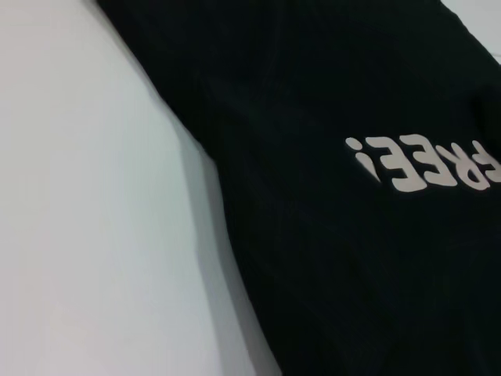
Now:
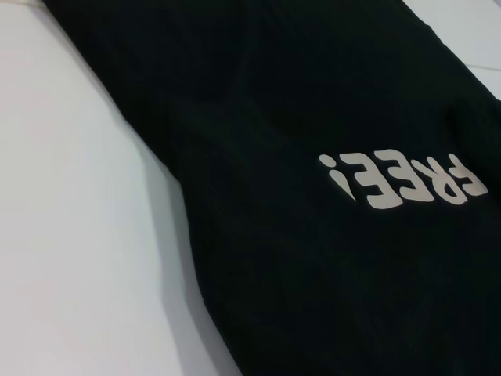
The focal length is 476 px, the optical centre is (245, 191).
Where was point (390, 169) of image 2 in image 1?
[415, 154]
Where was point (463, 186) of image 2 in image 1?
[486, 172]
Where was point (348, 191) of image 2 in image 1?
[374, 173]
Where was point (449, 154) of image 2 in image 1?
[473, 141]
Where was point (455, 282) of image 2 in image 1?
[476, 263]
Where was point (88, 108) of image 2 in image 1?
[128, 88]
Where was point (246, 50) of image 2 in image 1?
[276, 35]
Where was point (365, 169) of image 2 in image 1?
[390, 153]
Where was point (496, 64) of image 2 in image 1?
out of view
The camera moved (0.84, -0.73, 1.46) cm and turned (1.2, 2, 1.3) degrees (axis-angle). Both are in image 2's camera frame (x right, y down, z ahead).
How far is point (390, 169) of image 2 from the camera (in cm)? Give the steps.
In image 1: (415, 154)
Lens distortion: small
Corrected for the turn = (415, 154) rotated by (-1.2, -2, -1.3) degrees = (395, 161)
Parallax in y = 161 − 169 = -8 px, too small to triangulate
Depth by eye ≈ 37.9 cm
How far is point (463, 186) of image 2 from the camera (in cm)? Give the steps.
In image 1: (486, 172)
Lens distortion: small
Corrected for the turn = (486, 172) rotated by (-1.2, -2, -1.3) degrees = (465, 177)
Parallax in y = 177 − 186 = -9 px, too small to triangulate
Depth by eye ≈ 41.3 cm
